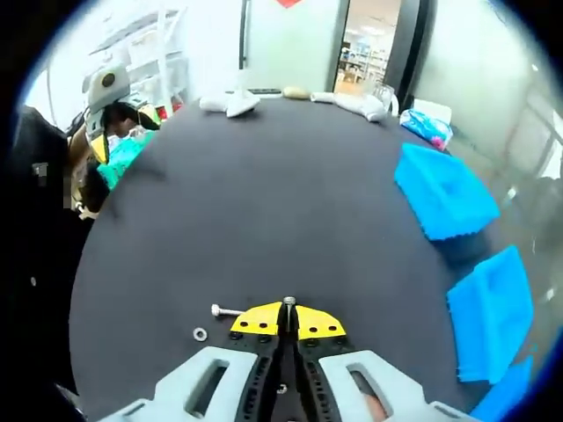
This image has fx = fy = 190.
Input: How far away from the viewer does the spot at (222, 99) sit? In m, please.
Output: Estimated at 0.296 m.
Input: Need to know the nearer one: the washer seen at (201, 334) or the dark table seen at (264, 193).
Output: Should be the washer.
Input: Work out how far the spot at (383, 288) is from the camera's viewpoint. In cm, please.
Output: 13.2 cm from the camera.
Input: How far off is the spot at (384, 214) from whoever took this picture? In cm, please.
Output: Roughly 18.2 cm.
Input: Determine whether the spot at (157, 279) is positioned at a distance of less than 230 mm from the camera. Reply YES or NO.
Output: YES
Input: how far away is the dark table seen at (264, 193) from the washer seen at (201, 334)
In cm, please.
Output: About 14.0 cm.
